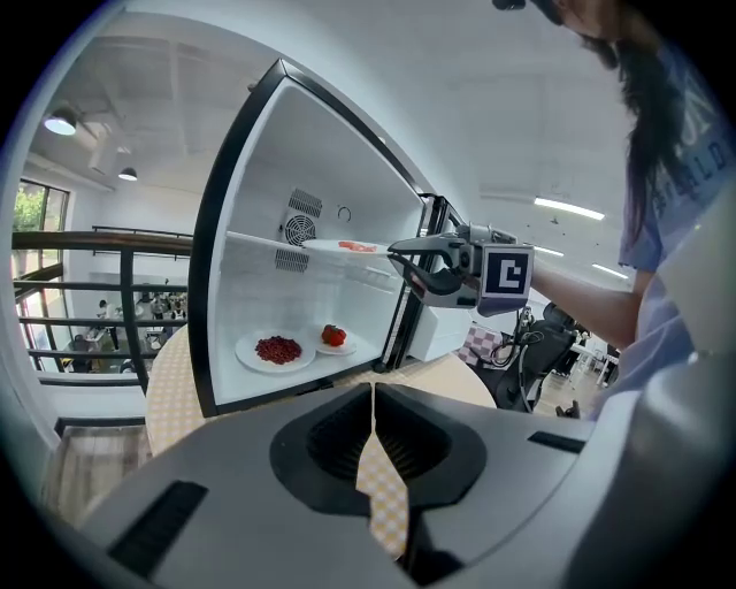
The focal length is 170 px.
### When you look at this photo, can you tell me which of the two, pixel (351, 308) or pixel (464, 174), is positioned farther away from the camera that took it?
pixel (464, 174)

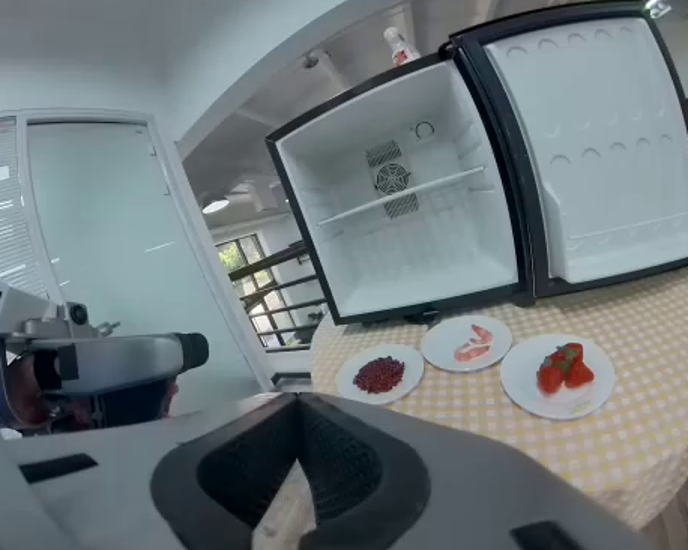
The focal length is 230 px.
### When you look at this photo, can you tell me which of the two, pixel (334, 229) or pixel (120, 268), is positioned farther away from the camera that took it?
pixel (120, 268)

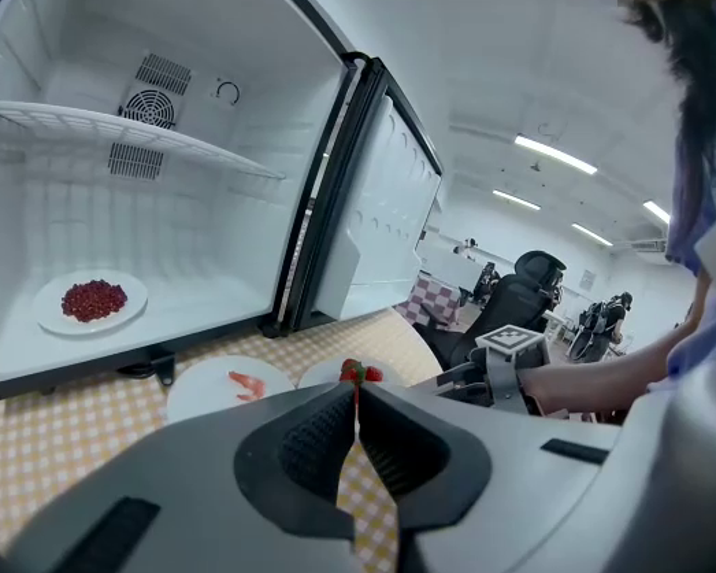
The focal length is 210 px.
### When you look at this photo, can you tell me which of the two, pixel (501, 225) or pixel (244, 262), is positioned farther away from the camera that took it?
pixel (501, 225)

